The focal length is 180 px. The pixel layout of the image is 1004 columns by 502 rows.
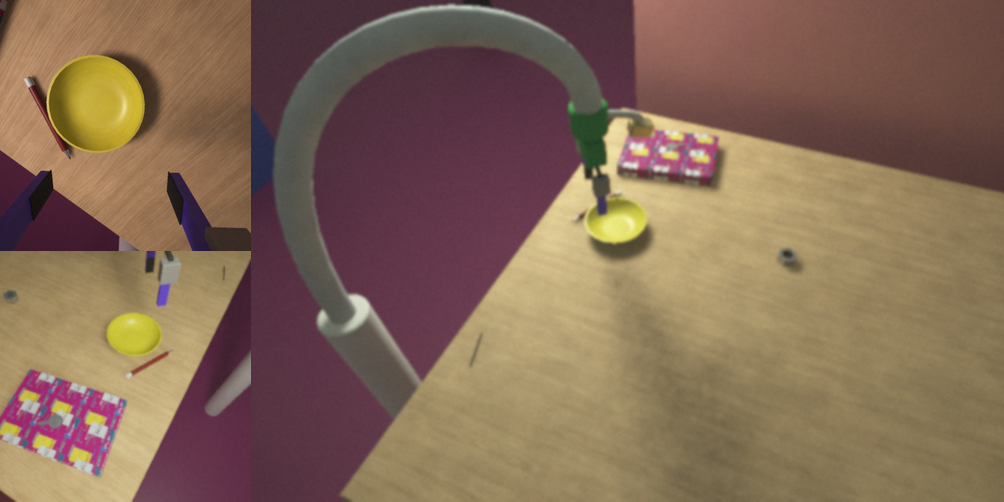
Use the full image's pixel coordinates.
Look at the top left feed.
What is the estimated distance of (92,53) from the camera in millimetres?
240

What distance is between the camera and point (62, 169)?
286 mm

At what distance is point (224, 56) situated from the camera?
0.793 ft

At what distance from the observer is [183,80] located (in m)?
0.25

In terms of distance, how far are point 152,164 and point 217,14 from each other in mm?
214

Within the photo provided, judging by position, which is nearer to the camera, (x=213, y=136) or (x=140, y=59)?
(x=140, y=59)

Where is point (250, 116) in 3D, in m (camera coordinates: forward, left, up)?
(0.262, -0.172, 0.013)

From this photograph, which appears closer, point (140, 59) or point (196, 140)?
point (140, 59)

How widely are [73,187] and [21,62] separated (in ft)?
0.67

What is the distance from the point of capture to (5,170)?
1227mm

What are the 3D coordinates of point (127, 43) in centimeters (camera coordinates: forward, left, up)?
(23.7, -0.2, 10.7)

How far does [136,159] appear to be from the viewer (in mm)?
281

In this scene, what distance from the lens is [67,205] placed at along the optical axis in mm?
1298

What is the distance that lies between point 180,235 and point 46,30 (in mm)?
378

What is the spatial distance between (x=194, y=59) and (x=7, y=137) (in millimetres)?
292

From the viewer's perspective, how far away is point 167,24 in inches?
9.10
